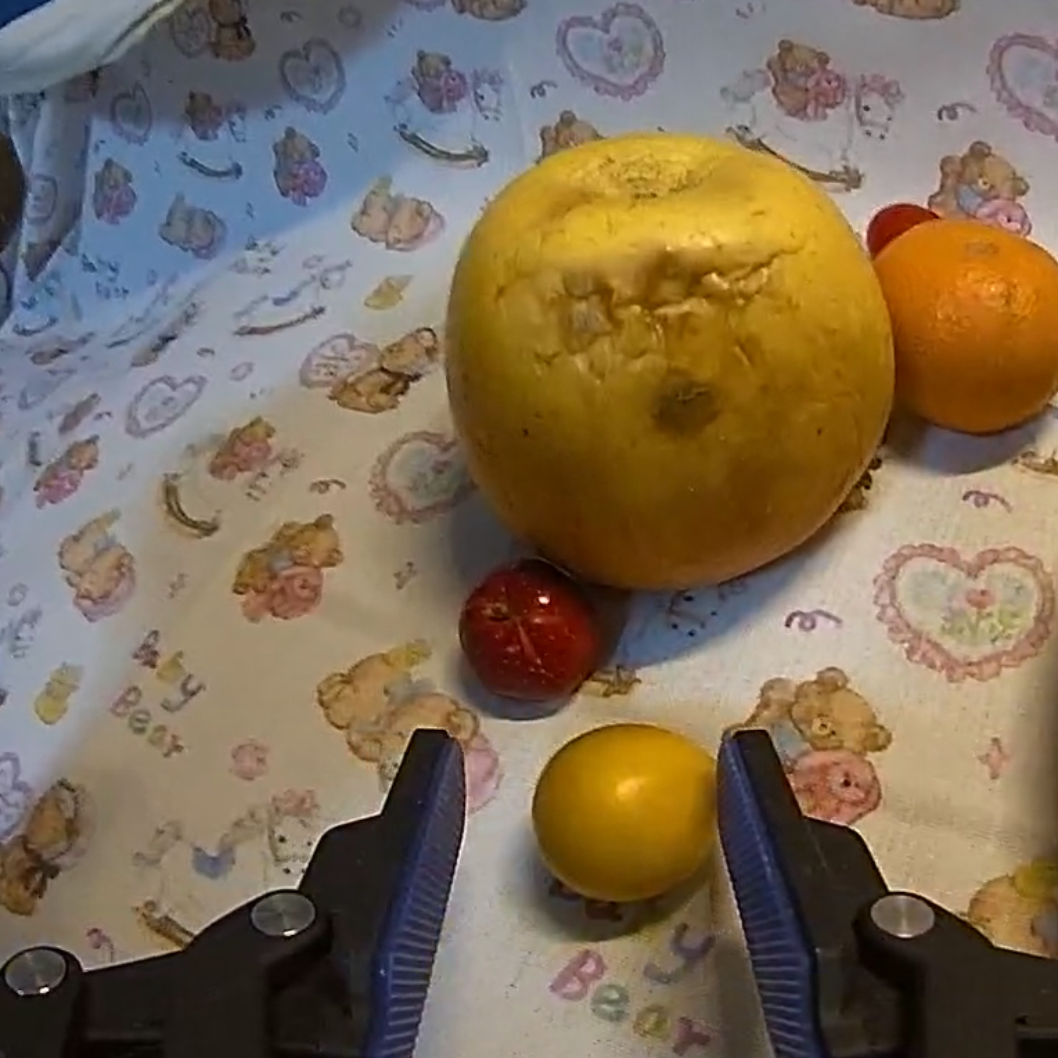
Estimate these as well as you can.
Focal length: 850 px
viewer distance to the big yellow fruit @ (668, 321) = 12.4 cm
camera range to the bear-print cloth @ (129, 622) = 20.8 cm
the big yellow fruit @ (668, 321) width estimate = 7.8 cm
